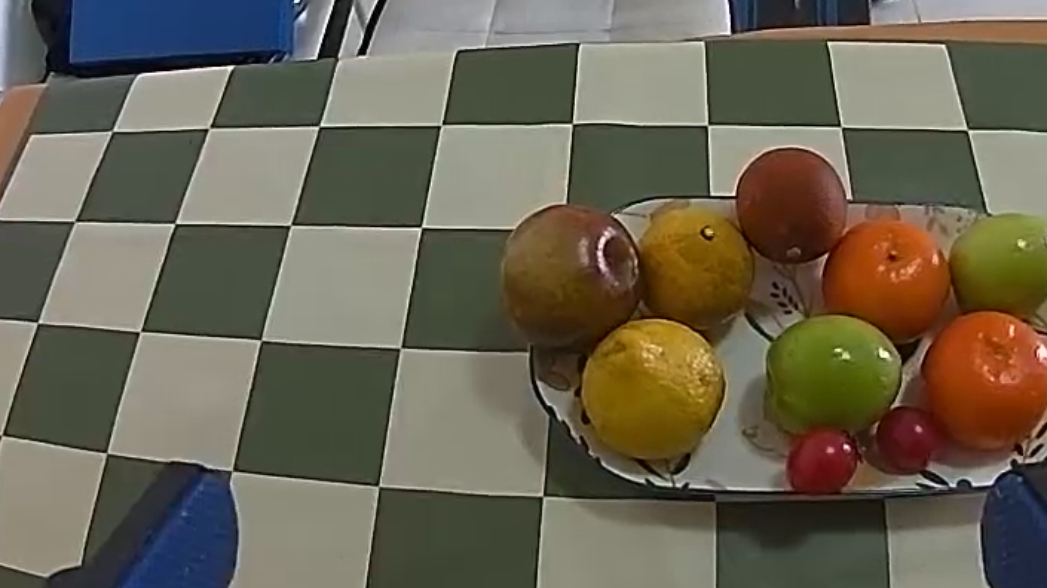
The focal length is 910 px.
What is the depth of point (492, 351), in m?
0.451
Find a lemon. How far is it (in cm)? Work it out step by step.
Pixel: (649, 389)
Edges: (619, 453), (683, 325)
Apparent size = √((683 - 619)² + (453 - 325)²) = 143 px
Real size ≈ 6.0 cm
Depth = focal length · real size / apparent size = 910 · 6.0 / 143 = 38.2 cm
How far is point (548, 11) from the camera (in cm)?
103.4
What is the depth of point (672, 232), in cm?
41.5
